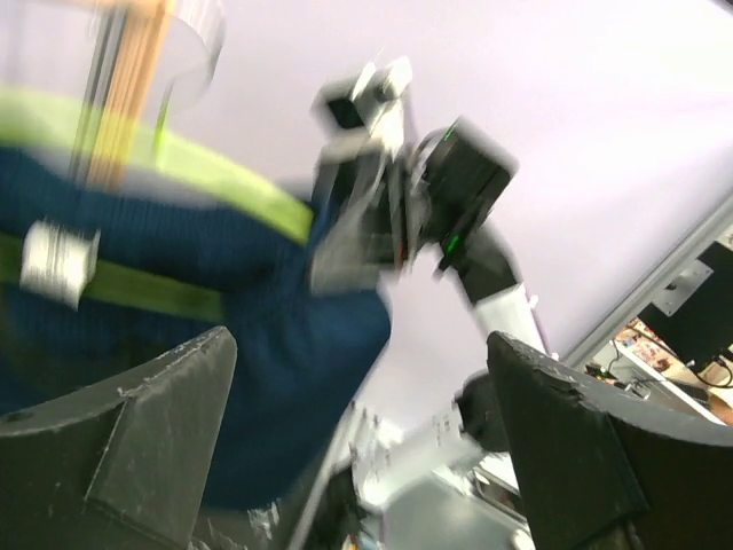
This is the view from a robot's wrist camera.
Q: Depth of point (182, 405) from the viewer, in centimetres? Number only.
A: 10
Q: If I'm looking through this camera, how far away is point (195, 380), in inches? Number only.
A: 4
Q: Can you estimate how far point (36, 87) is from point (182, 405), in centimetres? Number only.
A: 86
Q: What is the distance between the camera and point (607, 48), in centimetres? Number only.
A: 68
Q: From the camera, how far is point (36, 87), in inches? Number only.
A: 28
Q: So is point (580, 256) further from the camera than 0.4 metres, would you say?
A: yes
